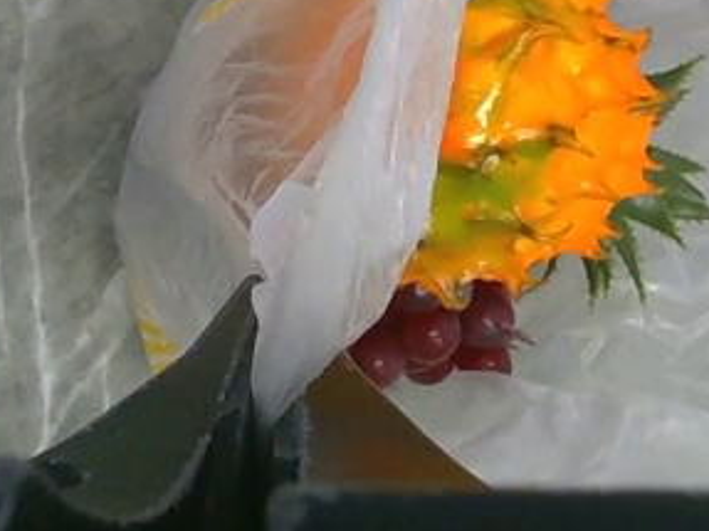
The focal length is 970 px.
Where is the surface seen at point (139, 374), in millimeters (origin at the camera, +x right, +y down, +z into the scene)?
(-73, 37, 331)

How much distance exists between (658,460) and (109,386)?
17.6cm

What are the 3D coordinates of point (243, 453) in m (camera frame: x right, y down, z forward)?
(-0.010, 0.016, 0.084)

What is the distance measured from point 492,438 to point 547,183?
0.10 metres

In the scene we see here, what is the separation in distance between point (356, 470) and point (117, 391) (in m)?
0.26

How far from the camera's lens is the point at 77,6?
294mm

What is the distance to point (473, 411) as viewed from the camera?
0.29 metres

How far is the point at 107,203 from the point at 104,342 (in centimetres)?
4.6

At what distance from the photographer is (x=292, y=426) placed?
0.09 meters

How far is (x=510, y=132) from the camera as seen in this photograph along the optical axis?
208mm

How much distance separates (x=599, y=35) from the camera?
214 millimetres

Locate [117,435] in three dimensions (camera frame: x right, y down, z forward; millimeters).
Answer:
(-21, 15, 87)

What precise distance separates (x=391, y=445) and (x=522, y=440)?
20.9 cm

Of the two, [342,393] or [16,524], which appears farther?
[342,393]

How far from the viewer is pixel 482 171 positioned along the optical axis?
0.21 metres

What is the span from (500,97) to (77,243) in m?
0.16

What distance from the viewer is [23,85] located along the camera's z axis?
29.0cm

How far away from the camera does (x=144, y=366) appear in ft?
1.08

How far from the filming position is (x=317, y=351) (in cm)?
11.2
